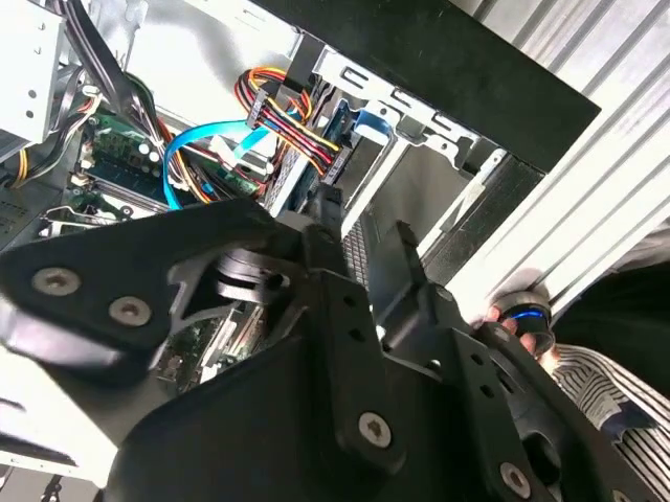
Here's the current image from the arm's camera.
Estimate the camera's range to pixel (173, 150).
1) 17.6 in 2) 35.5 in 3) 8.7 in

3

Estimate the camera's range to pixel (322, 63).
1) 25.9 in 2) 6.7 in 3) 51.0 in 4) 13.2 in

2

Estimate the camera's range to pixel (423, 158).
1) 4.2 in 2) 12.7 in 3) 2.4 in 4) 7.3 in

2

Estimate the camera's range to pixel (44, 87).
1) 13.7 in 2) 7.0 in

2

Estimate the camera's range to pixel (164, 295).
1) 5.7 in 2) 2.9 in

2

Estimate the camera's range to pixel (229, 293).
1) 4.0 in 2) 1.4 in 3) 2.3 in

1

